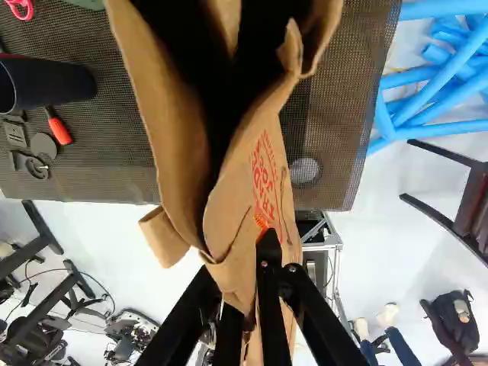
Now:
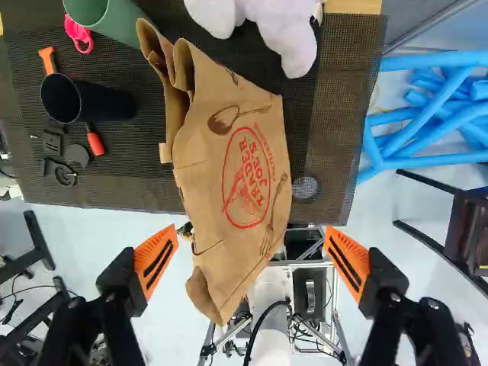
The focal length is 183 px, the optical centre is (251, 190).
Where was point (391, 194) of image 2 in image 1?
[400, 166]
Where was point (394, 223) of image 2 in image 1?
[401, 196]
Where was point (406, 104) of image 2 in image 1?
[423, 62]
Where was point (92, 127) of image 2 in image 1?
[53, 112]
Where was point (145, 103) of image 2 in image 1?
[105, 76]
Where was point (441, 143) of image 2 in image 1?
[459, 108]
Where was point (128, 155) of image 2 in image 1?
[99, 142]
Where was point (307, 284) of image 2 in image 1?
[308, 265]
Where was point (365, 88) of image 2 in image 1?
[381, 40]
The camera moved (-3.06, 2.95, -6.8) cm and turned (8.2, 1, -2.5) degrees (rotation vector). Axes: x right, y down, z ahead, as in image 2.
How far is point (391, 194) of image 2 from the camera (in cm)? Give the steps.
In image 1: (400, 166)
Lens distortion: small
Corrected for the turn = (400, 166) rotated by (-8.2, -1, 2.5) degrees = (394, 199)
Parallax in y = 199 - 194 = 5 px, too small to triangulate
Depth by eye: about 115.5 cm
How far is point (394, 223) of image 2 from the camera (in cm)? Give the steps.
In image 1: (401, 196)
Lens distortion: small
Corrected for the turn = (401, 196) rotated by (-8.2, -1, 2.5) degrees = (397, 229)
Parallax in y = 229 - 223 = 6 px, too small to triangulate
Depth by eye: about 120.6 cm
